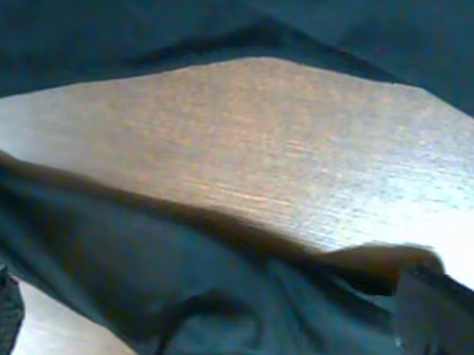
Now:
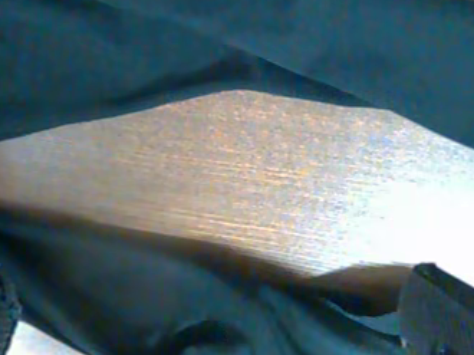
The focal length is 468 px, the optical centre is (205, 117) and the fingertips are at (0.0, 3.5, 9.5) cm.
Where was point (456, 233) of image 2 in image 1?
out of view
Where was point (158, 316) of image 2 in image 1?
[163, 285]
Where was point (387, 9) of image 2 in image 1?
out of view
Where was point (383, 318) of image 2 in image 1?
[393, 298]
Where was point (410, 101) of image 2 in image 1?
[443, 80]
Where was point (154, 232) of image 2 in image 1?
[163, 198]
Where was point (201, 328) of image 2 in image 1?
[206, 298]
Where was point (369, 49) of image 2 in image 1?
[408, 23]
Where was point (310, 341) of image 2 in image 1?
[318, 317]
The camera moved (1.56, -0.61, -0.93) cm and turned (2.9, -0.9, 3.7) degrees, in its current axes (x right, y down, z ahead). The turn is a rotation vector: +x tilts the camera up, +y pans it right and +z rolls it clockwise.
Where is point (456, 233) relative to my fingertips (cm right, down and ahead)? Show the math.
In image 1: out of view, so can't triangulate
Depth by eye ≈ 26.0 cm
Right of the camera ≈ 14.1 cm
Down from the camera ≈ 6.5 cm
Offset = (right, down, depth) - fingertips = (14.1, 6.5, 26.0) - (0.0, 3.5, 9.5) = (14.1, 3.0, 16.5) cm
Would closing now pinch that exact spot? no
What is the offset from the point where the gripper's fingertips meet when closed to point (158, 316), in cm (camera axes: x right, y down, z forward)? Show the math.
In image 1: (163, 285)
Lens distortion: small
With the camera's turn undone = (163, 285) rotated by (-2.9, 0.9, -3.7) degrees = (182, 314)
Shift in x = 182 - 158 = 24 px
Pixels from centre = 182 - 205 = -23 px
Depth = (focal length * move right - pixels from centre * move ahead) / shift = (468 * 1.56 - (-23) * (-0.93)) / 24 = (730.08 - 21.39) / 24 = 708.69 / 24 = 29.5 cm
Right of the camera = (x - centre x) * depth / focal length = (158 - 205) * 29.5 / 468 = -3.0 cm
Down from the camera = (y - centre y) * depth / focal length = (316 - 117) * 29.5 / 468 = 12.5 cm
Offset = (right, down, depth) - fingertips = (-3.0, 12.5, 29.5) - (0.0, 3.5, 9.5) = (-3.0, 9.0, 20.0) cm
Would closing now pinch that exact spot? no
